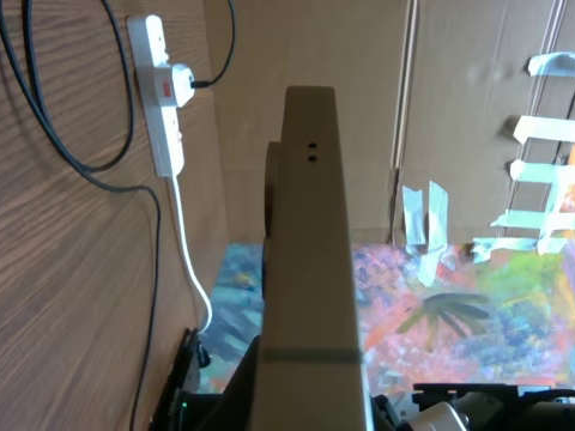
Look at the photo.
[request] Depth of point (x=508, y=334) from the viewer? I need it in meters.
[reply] approx. 1.254 meters
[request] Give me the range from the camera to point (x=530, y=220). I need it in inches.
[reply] approx. 41.6 inches
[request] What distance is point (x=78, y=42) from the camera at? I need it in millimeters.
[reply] approx. 366 millimeters
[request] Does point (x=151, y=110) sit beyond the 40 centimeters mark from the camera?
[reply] yes
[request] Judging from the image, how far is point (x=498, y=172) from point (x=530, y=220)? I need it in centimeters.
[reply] approx. 19.1 centimeters
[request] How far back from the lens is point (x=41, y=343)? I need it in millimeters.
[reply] approx. 314 millimeters
